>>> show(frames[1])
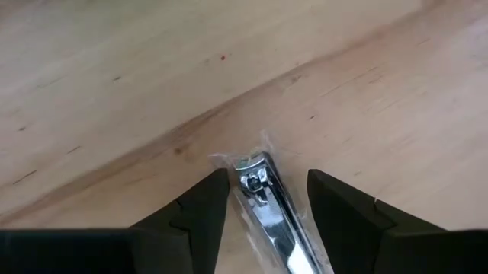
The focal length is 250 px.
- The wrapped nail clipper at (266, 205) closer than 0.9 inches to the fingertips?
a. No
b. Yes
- b.
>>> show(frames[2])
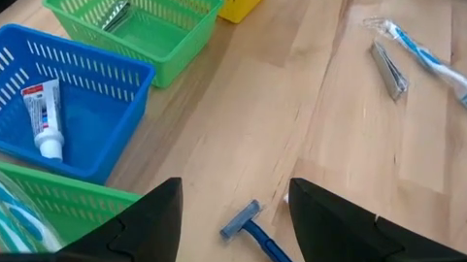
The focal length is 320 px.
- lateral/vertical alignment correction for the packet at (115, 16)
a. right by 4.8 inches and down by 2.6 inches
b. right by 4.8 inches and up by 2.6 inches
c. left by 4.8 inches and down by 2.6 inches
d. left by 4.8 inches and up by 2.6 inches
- d.
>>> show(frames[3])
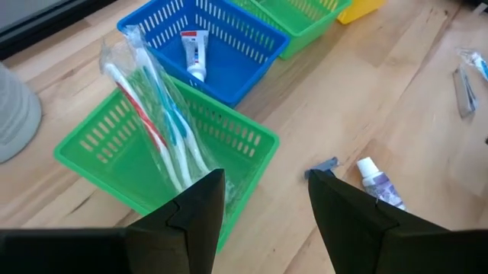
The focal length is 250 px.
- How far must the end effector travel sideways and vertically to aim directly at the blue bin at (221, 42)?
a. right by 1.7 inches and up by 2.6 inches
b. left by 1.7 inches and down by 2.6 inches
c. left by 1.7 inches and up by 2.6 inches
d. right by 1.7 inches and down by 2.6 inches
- c.
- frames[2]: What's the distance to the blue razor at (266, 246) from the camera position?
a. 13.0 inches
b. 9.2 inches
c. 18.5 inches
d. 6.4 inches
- b.
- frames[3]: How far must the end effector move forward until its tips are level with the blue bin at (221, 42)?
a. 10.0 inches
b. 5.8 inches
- a.
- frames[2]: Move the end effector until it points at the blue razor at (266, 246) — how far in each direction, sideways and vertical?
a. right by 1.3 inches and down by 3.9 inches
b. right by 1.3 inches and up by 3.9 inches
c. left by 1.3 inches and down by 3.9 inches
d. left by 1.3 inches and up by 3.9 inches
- a.
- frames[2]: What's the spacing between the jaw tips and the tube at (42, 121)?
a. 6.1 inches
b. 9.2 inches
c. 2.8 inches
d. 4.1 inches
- b.
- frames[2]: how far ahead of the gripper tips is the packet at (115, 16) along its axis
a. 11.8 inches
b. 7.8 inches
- a.
